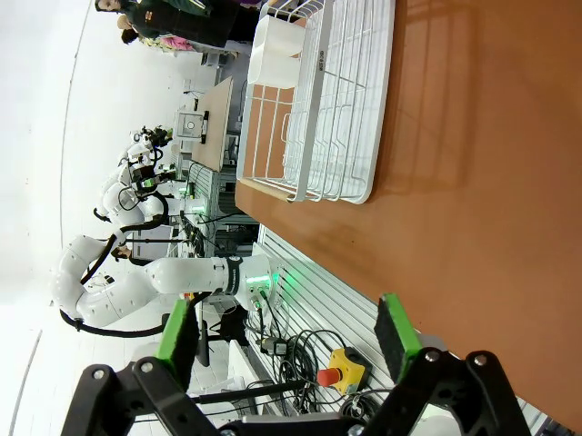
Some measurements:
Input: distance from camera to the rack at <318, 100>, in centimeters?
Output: About 44.1 cm
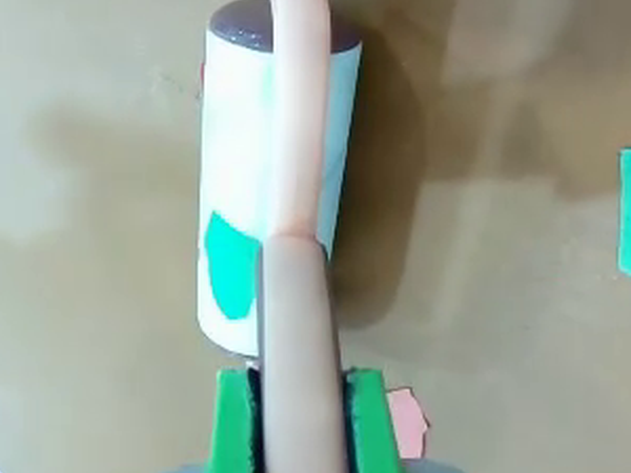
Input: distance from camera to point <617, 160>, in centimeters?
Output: About 18.1 cm
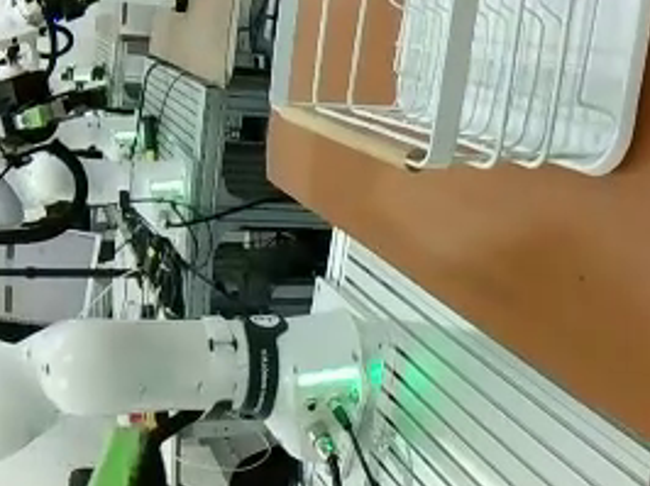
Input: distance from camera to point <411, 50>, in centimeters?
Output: About 79.6 cm
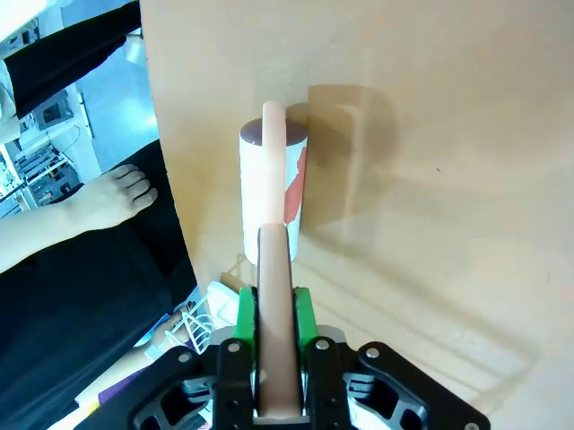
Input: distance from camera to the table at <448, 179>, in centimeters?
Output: About 17.2 cm
